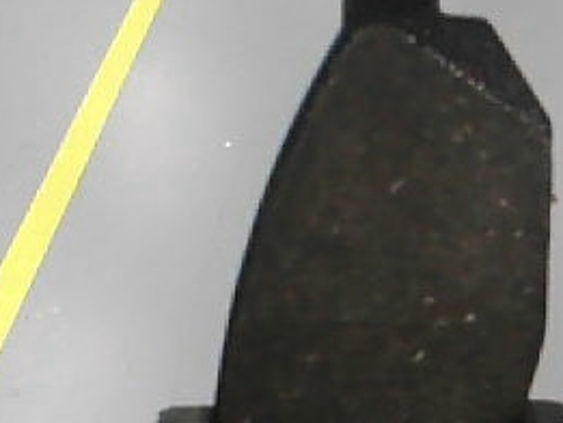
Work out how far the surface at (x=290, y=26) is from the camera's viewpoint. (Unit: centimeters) Estimated at 217.6 centimeters.
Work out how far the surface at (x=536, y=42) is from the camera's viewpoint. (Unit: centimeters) Estimated at 213.2 centimeters.
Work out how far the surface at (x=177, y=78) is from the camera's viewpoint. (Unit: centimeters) Estimated at 203.3 centimeters.
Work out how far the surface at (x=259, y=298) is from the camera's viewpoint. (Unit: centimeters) Estimated at 11.9 centimeters.
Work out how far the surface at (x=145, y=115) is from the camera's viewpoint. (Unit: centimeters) Estimated at 194.1 centimeters.
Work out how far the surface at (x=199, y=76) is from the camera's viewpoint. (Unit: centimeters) Estimated at 203.8 centimeters.
